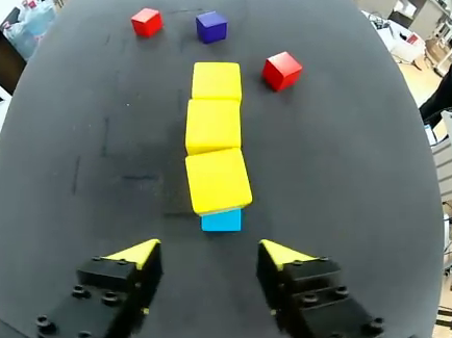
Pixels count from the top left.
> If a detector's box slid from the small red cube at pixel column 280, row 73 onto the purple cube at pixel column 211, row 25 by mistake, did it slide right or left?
Left.
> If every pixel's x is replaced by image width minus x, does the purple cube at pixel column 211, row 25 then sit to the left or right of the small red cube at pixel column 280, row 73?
Right.
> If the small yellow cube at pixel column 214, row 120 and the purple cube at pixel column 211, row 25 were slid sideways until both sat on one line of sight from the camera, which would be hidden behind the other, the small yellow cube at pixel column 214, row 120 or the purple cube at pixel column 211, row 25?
The purple cube.
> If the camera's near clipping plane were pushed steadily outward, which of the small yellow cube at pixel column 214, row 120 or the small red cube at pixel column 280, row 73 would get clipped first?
The small yellow cube.
